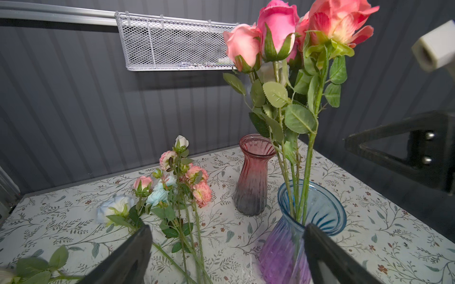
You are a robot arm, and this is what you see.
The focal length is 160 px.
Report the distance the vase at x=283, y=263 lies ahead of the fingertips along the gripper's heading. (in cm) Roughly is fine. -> 10
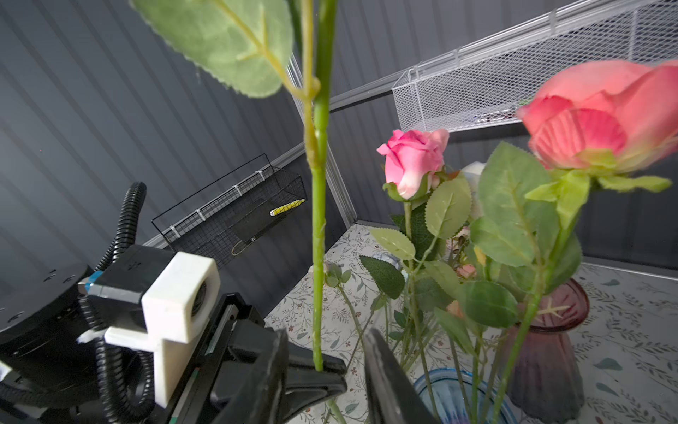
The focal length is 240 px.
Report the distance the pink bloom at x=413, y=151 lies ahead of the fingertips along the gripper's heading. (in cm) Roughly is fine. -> 13
